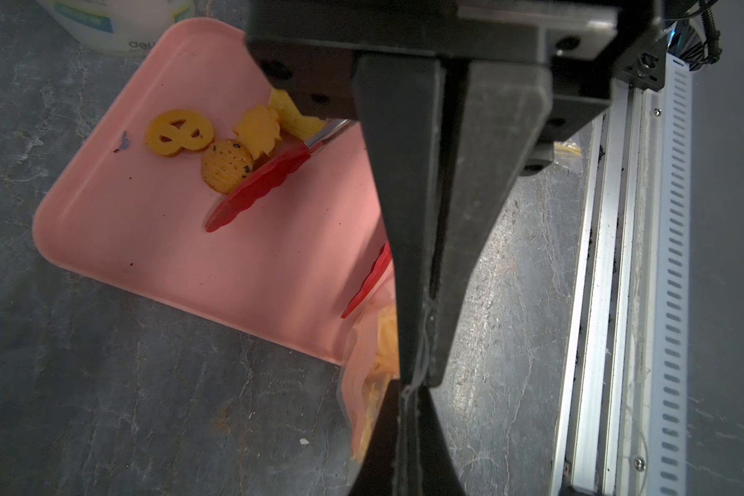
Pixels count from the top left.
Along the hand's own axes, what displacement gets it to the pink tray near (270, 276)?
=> 10.8 centimetres left, 3.9 centimetres down, 12.4 centimetres forward
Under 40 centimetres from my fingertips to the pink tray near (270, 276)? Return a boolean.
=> True
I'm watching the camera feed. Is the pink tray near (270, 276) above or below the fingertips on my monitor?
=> Above
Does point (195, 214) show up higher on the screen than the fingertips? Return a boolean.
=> True
